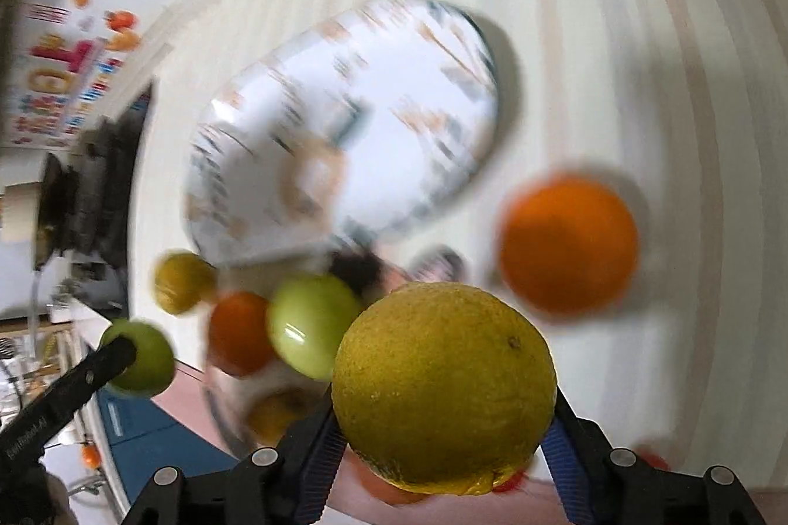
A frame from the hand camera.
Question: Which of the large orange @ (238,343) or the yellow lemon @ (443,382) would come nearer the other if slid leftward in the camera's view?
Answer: the yellow lemon

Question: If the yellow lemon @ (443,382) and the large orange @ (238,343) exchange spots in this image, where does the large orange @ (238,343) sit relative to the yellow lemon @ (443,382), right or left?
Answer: right

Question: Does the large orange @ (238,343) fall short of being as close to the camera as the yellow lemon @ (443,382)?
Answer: yes

